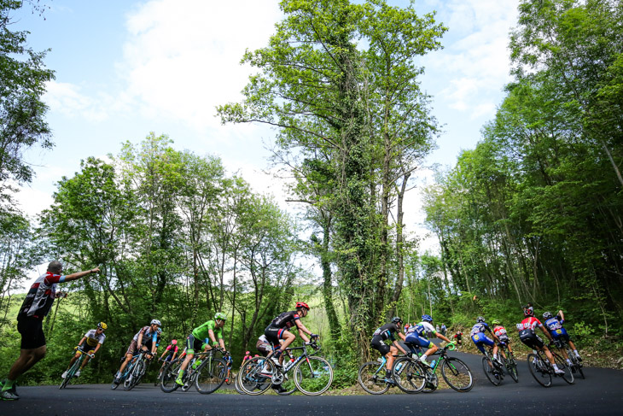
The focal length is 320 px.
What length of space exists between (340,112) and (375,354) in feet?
30.4

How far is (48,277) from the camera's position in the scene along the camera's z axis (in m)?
5.11

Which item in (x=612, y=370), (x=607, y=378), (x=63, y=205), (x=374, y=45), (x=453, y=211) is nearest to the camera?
(x=607, y=378)

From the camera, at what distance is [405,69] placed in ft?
47.6

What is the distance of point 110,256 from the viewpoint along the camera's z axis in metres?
18.4

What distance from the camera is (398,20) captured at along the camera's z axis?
44.3ft

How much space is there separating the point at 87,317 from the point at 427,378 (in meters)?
20.9

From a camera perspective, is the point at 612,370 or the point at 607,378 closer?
the point at 607,378

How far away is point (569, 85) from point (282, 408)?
1786 centimetres

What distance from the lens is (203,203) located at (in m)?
25.3

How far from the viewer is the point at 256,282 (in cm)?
2762

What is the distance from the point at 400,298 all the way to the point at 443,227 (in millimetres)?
22850

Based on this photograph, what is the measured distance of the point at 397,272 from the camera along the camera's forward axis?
1182cm

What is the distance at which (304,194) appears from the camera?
790 inches

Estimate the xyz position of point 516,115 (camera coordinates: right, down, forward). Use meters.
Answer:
(12.91, -5.80, 19.92)

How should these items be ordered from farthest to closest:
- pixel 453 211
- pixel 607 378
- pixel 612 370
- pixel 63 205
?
pixel 453 211
pixel 63 205
pixel 612 370
pixel 607 378

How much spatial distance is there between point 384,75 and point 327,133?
12.5ft

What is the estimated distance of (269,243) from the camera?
1098 inches

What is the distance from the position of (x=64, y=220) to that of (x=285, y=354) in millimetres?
16946

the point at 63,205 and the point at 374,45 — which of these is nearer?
the point at 374,45

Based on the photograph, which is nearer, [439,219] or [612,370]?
[612,370]

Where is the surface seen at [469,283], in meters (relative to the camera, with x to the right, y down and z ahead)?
(16.37, 7.77, 32.75)

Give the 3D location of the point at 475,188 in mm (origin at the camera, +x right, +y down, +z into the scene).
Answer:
(14338, -1713, 27641)
